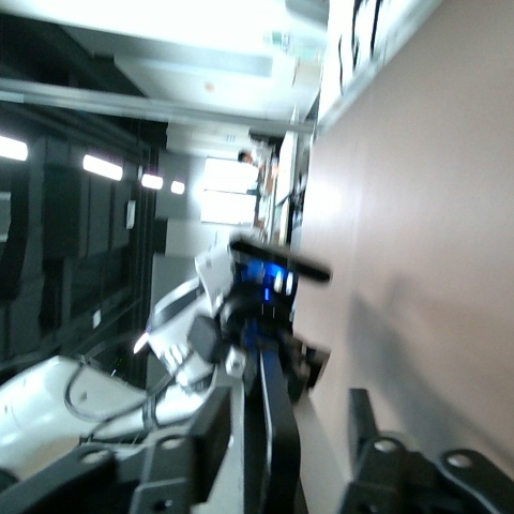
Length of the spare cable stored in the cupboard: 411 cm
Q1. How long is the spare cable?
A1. 411 cm

Q2. If the hand keeps moving straight where it points, how far until the fingertips are level with the point at (x=272, y=412)? In m, please. Round it. Number only.
A2. 0.01

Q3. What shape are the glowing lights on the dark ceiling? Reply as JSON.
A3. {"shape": "elongated"}

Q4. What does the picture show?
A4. A sideways view from a robot's wrist of a white robot arm with a black gripper beside a pale tabletop, in an indoor space with bright lights and windows.

